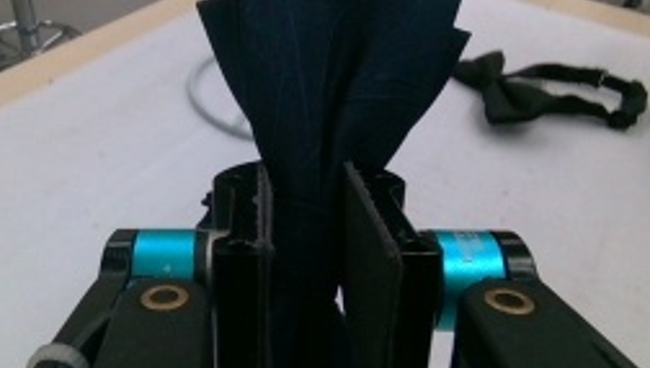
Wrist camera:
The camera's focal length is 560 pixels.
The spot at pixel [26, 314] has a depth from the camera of 244 mm.
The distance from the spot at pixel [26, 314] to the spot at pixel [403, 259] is 229 mm.
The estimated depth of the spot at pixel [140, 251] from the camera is 82 mm.
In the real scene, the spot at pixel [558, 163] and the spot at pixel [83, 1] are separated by 1935 mm, point to point.
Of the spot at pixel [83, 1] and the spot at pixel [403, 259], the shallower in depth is the spot at pixel [403, 259].
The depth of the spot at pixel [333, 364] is 103 mm.
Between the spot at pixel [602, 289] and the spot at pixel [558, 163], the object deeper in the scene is the spot at pixel [558, 163].
